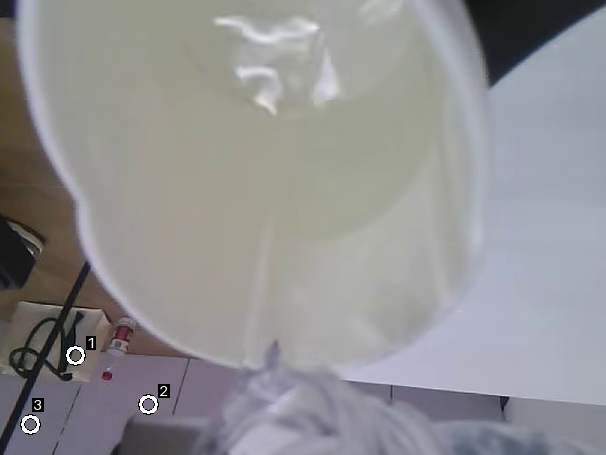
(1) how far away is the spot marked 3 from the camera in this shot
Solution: 210 cm
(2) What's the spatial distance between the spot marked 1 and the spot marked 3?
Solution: 38 cm
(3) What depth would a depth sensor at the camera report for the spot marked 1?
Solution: 199 cm
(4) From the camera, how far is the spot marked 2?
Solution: 212 cm
